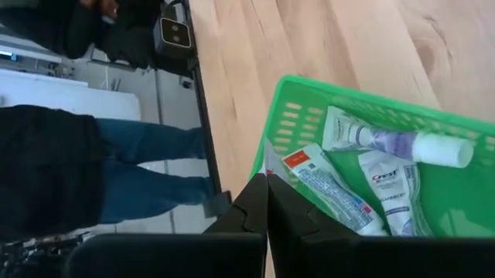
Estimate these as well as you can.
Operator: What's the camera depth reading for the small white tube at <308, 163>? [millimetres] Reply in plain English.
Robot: Roughly 198 millimeters from the viewpoint.
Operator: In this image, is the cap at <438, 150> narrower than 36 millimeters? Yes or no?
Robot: yes
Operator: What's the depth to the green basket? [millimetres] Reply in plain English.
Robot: Depth: 147 millimeters.
